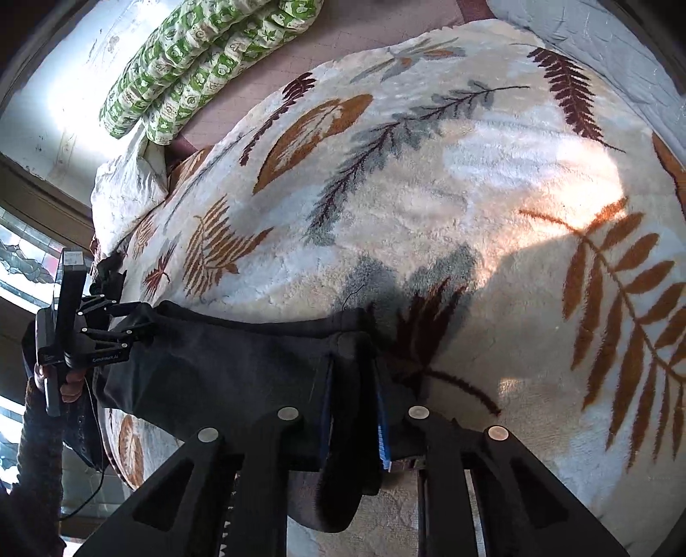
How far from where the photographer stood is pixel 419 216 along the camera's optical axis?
0.15 meters

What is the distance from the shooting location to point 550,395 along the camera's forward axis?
85mm

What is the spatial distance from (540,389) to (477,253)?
0.08 metres

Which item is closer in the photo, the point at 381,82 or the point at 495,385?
the point at 495,385

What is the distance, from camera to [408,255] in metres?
0.15

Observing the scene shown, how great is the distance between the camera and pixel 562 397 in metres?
0.08

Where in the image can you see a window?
(26, 262)

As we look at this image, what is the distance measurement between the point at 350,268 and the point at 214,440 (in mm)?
125

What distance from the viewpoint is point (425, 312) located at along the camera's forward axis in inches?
5.22

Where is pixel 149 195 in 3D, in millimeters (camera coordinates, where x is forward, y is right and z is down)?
(437, -453, -225)

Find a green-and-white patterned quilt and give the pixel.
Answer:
(206, 64)

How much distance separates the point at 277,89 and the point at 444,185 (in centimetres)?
42.4

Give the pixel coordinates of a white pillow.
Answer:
(129, 189)

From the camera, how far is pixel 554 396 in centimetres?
8.4

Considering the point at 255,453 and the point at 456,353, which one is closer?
the point at 255,453

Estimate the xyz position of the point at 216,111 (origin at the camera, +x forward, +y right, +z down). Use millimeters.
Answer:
(389, -271, -372)

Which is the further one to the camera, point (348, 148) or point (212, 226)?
point (212, 226)

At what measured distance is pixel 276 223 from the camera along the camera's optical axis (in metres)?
0.22

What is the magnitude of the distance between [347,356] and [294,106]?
1.236 ft

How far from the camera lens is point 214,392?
0.563 ft

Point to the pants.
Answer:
(223, 364)
